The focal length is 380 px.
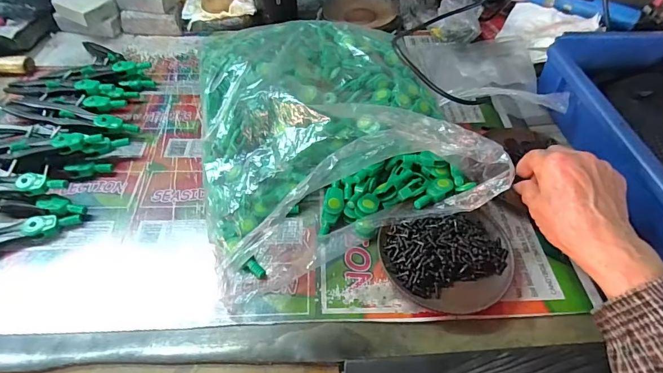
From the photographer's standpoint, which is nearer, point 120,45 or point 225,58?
point 225,58

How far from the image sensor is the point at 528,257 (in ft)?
1.131

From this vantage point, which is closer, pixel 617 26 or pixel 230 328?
pixel 230 328

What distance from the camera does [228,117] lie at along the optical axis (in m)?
0.375

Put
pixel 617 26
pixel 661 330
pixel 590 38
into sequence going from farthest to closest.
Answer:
1. pixel 617 26
2. pixel 590 38
3. pixel 661 330

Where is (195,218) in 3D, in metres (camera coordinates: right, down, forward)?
(-0.132, 0.030, 0.368)

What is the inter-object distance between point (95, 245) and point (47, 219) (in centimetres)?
5.2

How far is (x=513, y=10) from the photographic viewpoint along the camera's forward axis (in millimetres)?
599

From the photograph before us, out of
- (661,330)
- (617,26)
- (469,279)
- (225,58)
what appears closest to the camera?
(661,330)

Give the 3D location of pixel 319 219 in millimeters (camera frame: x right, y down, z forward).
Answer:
(-11, 32, 366)

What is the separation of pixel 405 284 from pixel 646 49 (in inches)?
18.71

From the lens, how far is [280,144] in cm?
34.3

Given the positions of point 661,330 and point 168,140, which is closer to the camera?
point 661,330

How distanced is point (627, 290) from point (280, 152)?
11.13 inches

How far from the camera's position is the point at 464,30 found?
554mm

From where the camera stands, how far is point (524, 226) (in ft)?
1.198

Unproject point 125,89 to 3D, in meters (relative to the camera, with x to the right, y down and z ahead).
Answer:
(-0.259, -0.122, 0.478)

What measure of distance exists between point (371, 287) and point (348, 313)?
0.031 meters

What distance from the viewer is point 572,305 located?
1.031 ft

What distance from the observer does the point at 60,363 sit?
279 millimetres

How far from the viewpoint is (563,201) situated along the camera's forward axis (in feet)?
0.963

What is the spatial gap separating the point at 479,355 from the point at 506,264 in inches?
3.32

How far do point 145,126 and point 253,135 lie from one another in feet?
0.574
